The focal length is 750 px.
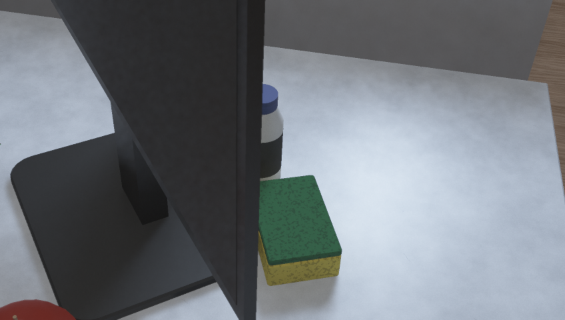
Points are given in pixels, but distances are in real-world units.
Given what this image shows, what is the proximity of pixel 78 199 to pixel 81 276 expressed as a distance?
0.093 metres

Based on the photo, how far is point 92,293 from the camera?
613 millimetres

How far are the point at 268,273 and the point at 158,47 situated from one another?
26.3 centimetres

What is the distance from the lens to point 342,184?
0.738 meters

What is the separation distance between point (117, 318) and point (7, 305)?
0.100 meters

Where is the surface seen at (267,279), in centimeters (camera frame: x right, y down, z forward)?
(-1.3, 10.1, 63.3)

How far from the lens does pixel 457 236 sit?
0.691 meters

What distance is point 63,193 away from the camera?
698 mm

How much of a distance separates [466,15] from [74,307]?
2.159 feet

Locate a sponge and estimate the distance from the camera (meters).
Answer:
[296,232], 0.641 meters

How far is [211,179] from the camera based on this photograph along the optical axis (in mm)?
406

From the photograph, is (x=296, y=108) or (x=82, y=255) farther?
(x=296, y=108)

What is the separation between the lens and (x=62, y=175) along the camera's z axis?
0.717 meters

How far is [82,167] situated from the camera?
28.58 inches

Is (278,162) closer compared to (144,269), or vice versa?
(144,269)

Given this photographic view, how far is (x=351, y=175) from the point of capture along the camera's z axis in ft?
2.456

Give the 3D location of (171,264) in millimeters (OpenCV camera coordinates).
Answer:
(-95, 89, 639)

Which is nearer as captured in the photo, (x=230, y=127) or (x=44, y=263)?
(x=230, y=127)
